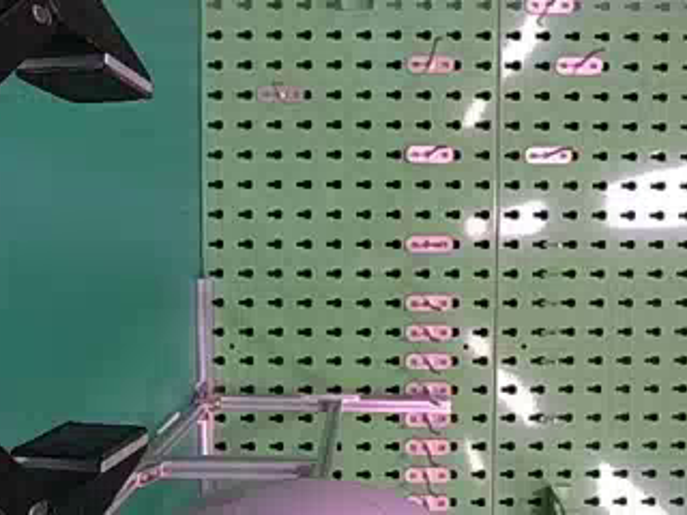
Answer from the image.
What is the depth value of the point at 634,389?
762 millimetres or so.
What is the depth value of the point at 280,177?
781 millimetres or so.
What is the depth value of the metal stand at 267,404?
776 millimetres or so.
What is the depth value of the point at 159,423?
648 millimetres or so.
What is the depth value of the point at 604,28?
745 millimetres or so.
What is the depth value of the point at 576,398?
768 millimetres or so.
